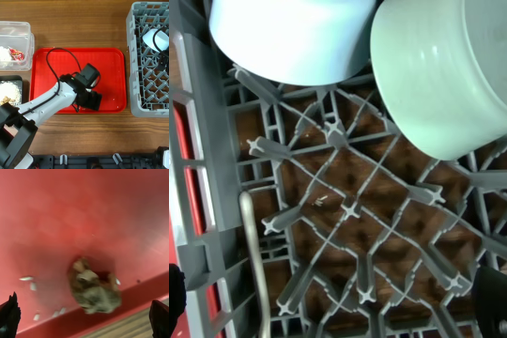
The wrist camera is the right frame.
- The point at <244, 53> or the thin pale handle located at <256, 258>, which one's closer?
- the point at <244, 53>
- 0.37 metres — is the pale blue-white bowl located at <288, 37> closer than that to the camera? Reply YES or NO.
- YES
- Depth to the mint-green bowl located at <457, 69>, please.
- 0.157 metres
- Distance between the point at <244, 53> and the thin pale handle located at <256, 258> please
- 0.161 metres
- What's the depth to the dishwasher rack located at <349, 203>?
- 0.274 metres
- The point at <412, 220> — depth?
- 0.276 metres
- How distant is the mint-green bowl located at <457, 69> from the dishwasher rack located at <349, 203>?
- 0.151 metres
